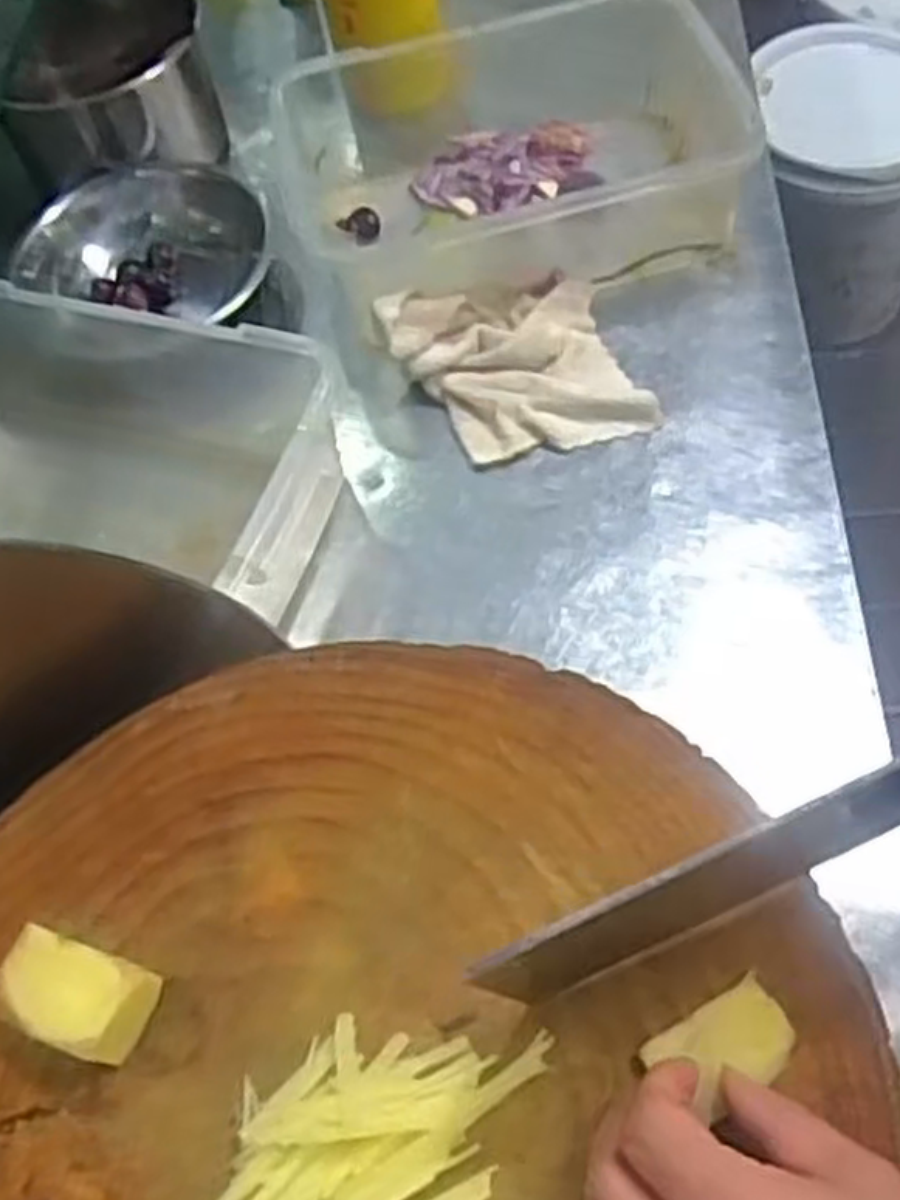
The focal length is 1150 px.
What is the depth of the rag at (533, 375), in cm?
75.6
